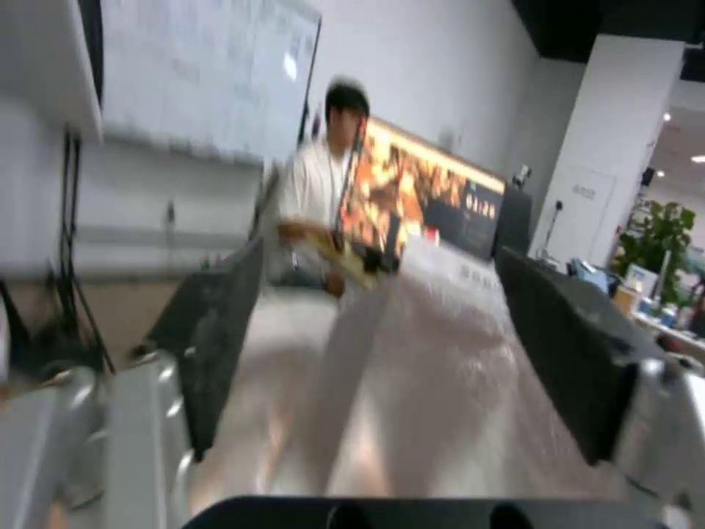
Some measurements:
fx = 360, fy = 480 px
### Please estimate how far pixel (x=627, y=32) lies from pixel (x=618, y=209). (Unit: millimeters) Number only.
1790

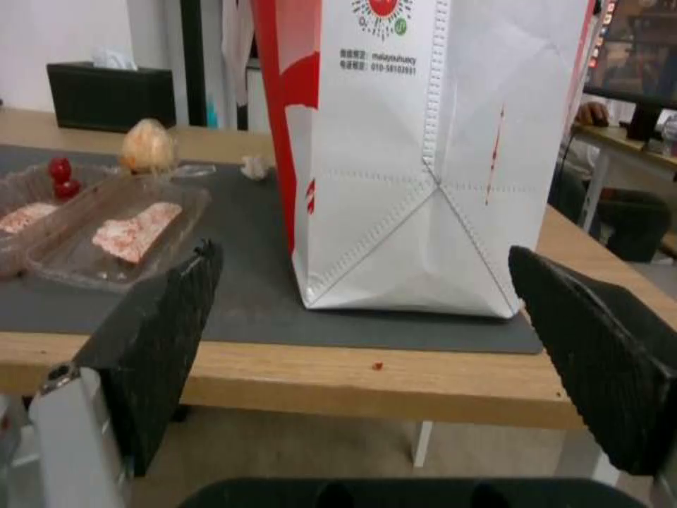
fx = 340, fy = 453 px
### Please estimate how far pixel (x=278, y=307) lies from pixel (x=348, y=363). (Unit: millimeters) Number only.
78

